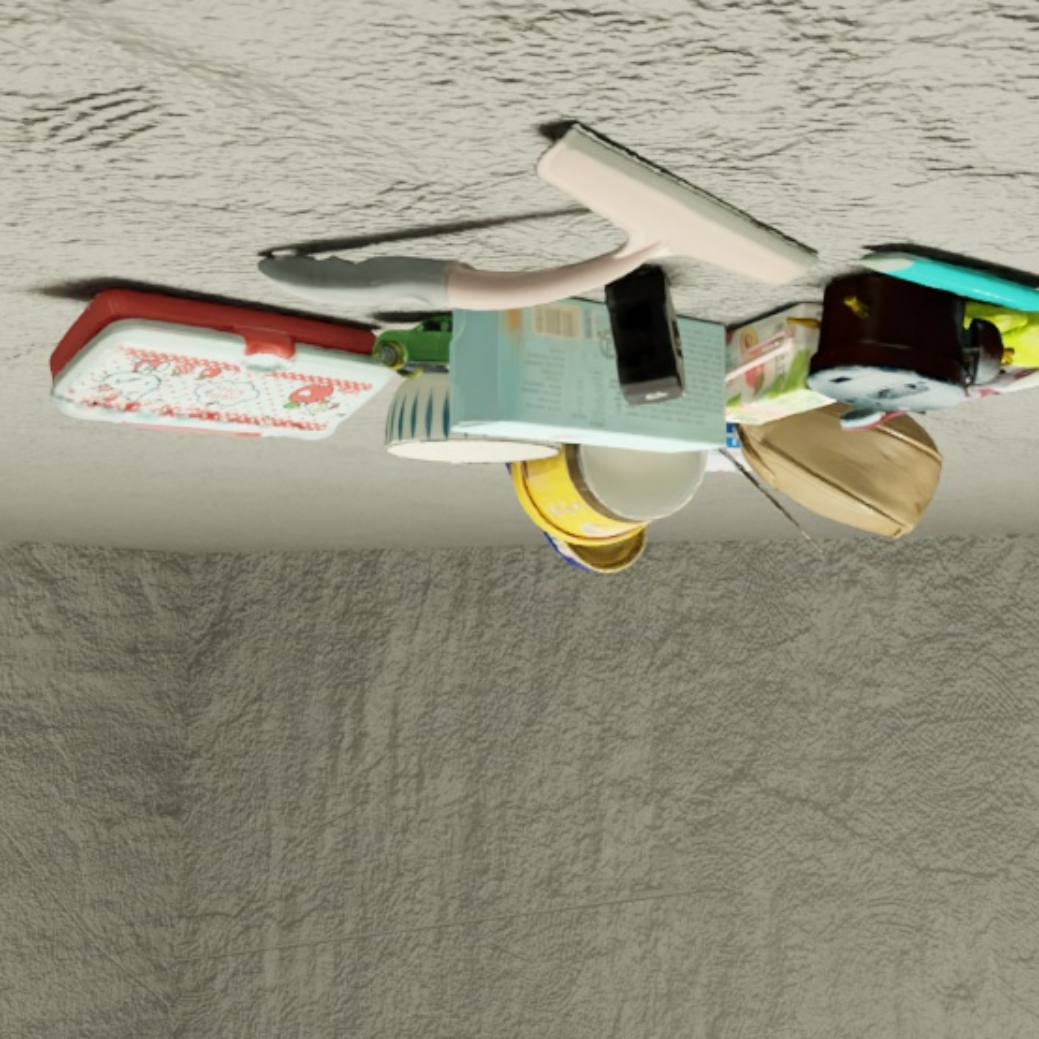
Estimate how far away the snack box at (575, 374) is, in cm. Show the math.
Edge pixels: (448, 362), (725, 383)
Physical size ≈ 15.8 cm
Size in pixels = sqrt((725 - 448)^2 + (383 - 362)^2) = 278 px
Focal length ≈ 1720 px
Depth = focal length * physical size / size in pixels = 1720 * 15.8 / 278 = 97.8 cm
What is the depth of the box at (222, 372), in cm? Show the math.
Edge pixels: (56, 346), (392, 381)
Physical size ≈ 19.4 cm
Size in pixels = sqrt((392 - 56)^2 + (381 - 346)^2) = 338 px
Depth = focal length * physical size / size in pixels = 1720 * 19.4 / 338 = 98.7 cm
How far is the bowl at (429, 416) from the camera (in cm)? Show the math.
Edge pixels: (384, 427), (558, 446)
Physical size ≈ 11.5 cm
Size in pixels = sqrt((558 - 384)^2 + (446 - 427)^2) = 175 px
Depth = focal length * physical size / size in pixels = 1720 * 11.5 / 175 = 113.0 cm
